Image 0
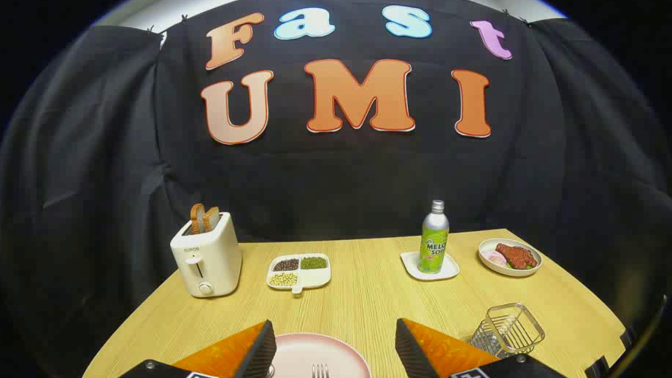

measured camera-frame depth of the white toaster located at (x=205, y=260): 16.5 in
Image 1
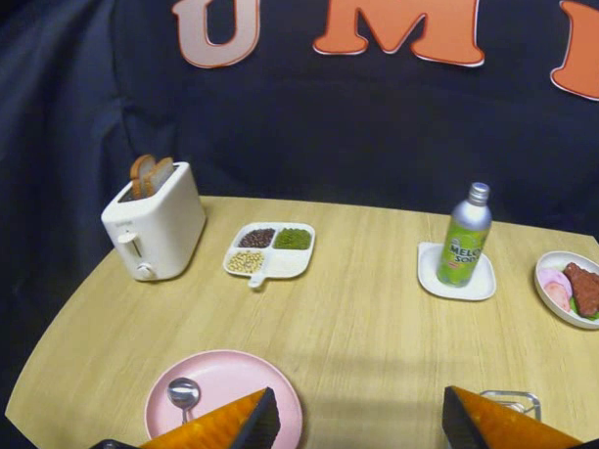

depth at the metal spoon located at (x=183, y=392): 13.0 in
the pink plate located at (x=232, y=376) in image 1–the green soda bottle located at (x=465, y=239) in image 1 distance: 14.9 in
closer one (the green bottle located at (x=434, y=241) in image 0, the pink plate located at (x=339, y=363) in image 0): the pink plate
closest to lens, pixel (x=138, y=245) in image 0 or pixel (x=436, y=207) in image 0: pixel (x=436, y=207) in image 0
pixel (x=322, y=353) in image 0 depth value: 10.9 in
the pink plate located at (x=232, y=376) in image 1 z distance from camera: 14.1 in
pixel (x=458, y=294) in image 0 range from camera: 16.2 in
